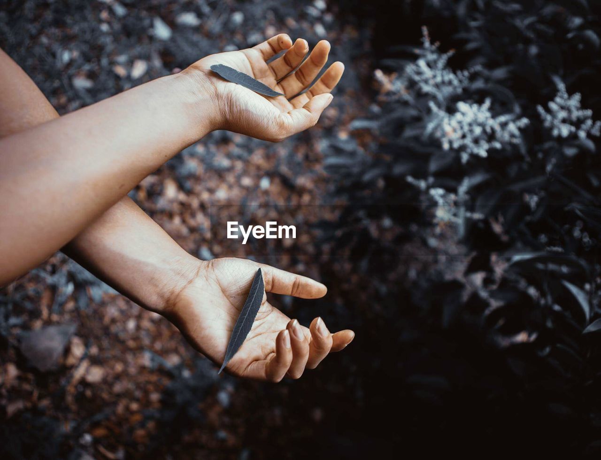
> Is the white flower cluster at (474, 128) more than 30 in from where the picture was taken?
No.
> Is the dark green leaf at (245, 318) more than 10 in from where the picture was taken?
Yes.
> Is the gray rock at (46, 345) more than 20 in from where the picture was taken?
Yes.
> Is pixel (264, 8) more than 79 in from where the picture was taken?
No.
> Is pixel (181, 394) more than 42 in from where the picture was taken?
No.
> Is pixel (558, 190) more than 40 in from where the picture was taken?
No.
